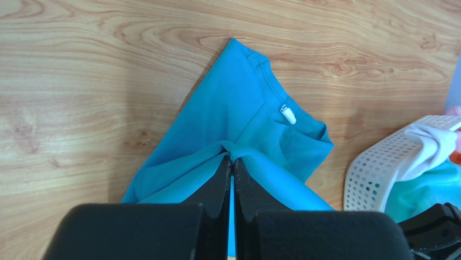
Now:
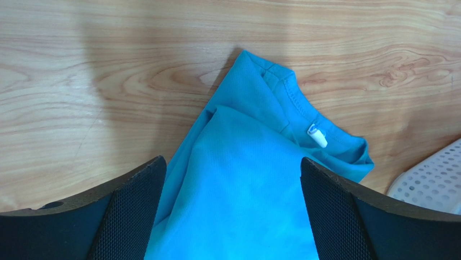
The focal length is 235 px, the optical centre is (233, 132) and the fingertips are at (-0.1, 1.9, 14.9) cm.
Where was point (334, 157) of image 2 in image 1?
[302, 134]
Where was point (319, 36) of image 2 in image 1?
[287, 25]
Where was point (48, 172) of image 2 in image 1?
[69, 99]
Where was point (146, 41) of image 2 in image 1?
[164, 4]
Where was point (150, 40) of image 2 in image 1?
[166, 4]
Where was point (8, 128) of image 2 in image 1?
[45, 52]
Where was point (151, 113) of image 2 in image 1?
[160, 62]
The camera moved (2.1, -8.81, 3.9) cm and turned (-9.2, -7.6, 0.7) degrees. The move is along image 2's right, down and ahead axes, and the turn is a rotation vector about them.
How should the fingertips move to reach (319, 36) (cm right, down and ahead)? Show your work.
Same point in image 1: (287, 25)
Lens distortion: small
Corrected for the turn = (287, 25) rotated by (9.2, 7.6, -0.7) degrees = (326, -32)
Disparity in y = -32 - 36 = -68 px
Pixels from centre = -32 - 132 = -164 px
Depth = (focal length × move down - pixels from centre × move ahead) / disparity = (235 × (-8.81) - (-164) × 3.9) / (-68) = (-2070.35 - (-639.6)) / (-68) = -1430.75 / (-68) = 21.0 cm
Right of the camera = (x - centre x) × depth / focal length = (319 - 233) × 21.0 / 235 = 7.7 cm
Down from the camera = (y - centre y) × depth / focal length = (36 - 132) × 21.0 / 235 = -8.6 cm
From the fingertips = (right, down, depth) - fingertips = (7.7, -8.6, 21.0) - (-0.1, 1.9, 14.9) = (7.8, -10.5, 6.1) cm
Between the fingers? no
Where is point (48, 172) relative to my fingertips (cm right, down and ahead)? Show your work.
Same point in image 1: (69, 99)
Lens distortion: small
Corrected for the turn = (69, 99) rotated by (9.2, 7.6, -0.7) degrees = (107, 65)
Disparity in y = 65 - 172 = -107 px
Pixels from centre = 65 - 132 = -67 px
Depth = (focal length × move down - pixels from centre × move ahead) / disparity = (235 × (-8.81) - (-67) × 3.9) / (-107) = (-2070.35 - (-261.3)) / (-107) = -1809.05 / (-107) = 16.9 cm
Right of the camera ≈ -13.5 cm
Down from the camera ≈ 2.9 cm
From the fingertips = (right, down, depth) - fingertips = (-13.5, 2.9, 16.9) - (-0.1, 1.9, 14.9) = (-13.4, 1.0, 2.0) cm
Between the fingers? no
